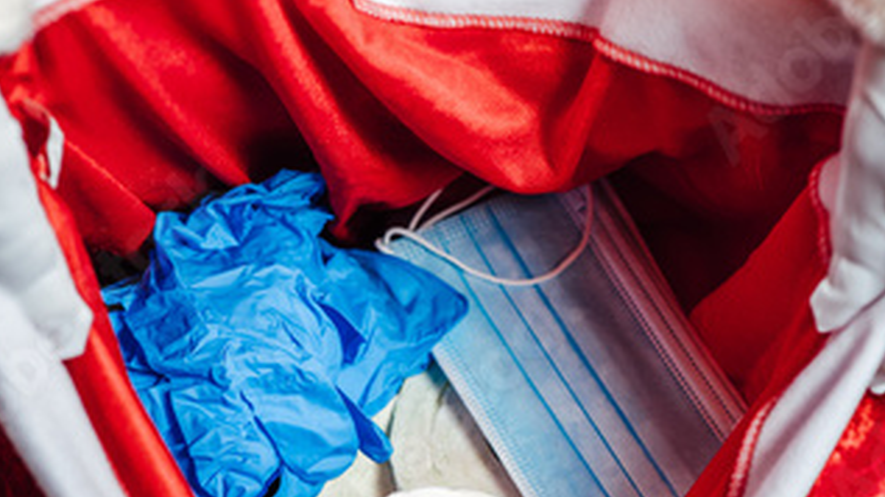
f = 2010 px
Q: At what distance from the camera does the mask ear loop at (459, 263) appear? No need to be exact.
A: The depth is 36 in.
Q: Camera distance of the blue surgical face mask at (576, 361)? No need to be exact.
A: The depth is 35 in.
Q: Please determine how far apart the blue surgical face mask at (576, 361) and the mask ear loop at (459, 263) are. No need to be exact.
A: 3 in or so.
